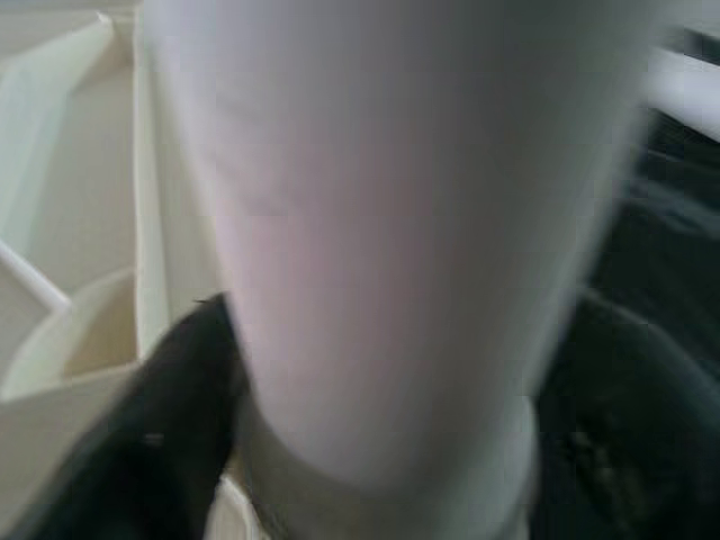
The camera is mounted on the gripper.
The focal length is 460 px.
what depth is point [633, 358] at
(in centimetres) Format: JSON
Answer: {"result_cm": 6.2}
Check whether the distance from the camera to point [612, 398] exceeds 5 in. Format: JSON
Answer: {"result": false}
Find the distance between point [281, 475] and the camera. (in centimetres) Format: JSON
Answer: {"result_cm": 6.2}
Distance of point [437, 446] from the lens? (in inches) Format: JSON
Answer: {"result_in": 2.2}
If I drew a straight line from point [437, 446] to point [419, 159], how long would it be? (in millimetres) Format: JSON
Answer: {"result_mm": 35}
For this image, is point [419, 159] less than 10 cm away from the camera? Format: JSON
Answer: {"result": true}
